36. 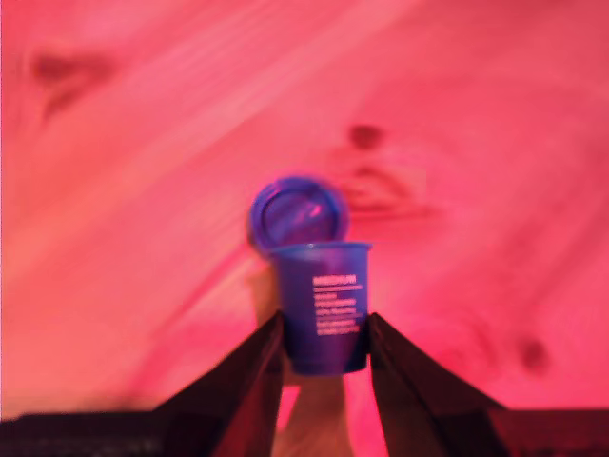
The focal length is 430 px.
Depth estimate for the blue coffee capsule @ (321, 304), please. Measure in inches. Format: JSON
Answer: {"answer_in": 4.5}
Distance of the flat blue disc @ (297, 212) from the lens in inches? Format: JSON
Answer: {"answer_in": 6.6}
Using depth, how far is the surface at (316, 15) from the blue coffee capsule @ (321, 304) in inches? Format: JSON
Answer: {"answer_in": 5.9}
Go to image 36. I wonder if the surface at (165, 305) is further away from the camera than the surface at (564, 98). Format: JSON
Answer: {"answer": false}
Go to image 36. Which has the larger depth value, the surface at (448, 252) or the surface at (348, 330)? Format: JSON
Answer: {"answer": "surface at (448, 252)"}
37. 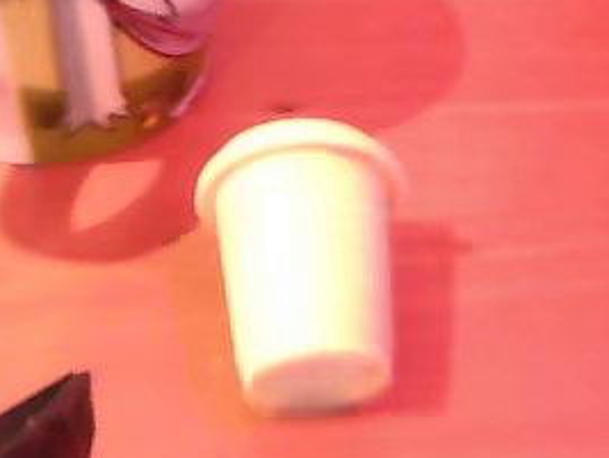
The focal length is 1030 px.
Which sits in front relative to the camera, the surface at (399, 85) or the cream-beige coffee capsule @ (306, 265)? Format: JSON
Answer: {"answer": "cream-beige coffee capsule @ (306, 265)"}
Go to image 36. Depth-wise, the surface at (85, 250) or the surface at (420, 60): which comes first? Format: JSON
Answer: {"answer": "surface at (85, 250)"}
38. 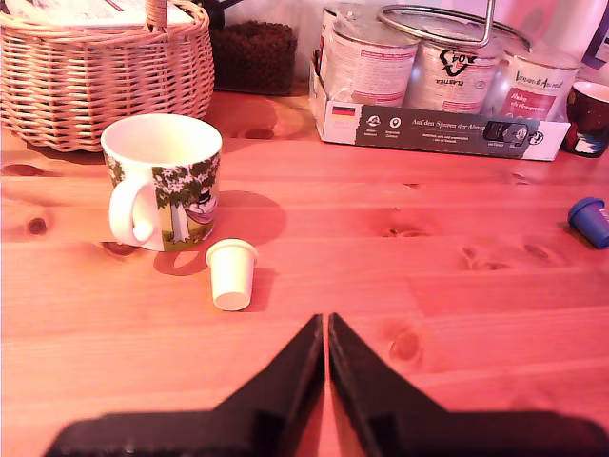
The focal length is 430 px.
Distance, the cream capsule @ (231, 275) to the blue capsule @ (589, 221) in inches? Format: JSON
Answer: {"answer_in": 13.8}
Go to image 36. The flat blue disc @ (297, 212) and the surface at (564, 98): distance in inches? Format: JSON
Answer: {"answer_in": 5.8}
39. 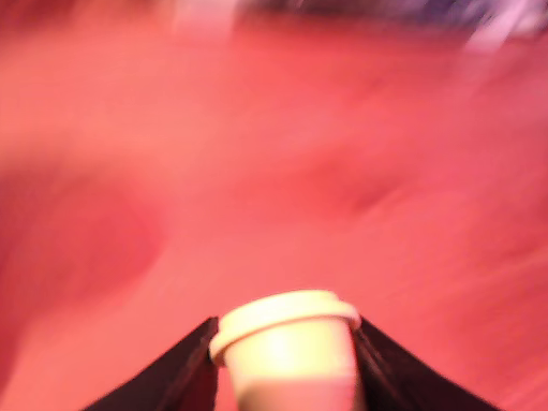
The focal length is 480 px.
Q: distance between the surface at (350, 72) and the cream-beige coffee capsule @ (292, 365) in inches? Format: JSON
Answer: {"answer_in": 9.9}
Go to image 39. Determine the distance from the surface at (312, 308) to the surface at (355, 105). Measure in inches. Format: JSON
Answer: {"answer_in": 8.1}
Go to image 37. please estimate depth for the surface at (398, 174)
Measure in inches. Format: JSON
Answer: {"answer_in": 7.1}
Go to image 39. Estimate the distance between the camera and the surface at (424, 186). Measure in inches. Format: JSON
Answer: {"answer_in": 9.8}
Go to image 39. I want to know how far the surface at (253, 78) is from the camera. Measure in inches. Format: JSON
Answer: {"answer_in": 11.0}
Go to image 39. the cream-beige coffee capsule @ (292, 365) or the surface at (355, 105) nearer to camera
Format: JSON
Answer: {"answer": "cream-beige coffee capsule @ (292, 365)"}
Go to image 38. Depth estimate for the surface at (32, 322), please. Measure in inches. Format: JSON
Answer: {"answer_in": 10.6}
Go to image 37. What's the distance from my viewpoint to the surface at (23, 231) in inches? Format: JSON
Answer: {"answer_in": 7.8}
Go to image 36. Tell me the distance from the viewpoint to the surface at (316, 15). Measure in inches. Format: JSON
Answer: {"answer_in": 8.0}
